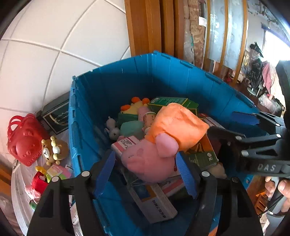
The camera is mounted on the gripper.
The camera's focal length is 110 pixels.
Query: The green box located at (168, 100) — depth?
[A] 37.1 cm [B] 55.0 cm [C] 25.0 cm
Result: A
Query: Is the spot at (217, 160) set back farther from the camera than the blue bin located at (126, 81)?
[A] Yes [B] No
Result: B
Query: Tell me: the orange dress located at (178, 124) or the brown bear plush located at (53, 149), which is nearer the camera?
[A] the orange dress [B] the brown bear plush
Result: A
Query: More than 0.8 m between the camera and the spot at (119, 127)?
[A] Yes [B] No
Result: B
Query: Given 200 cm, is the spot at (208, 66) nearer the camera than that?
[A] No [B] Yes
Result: B
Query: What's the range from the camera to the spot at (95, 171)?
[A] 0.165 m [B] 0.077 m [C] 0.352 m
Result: B
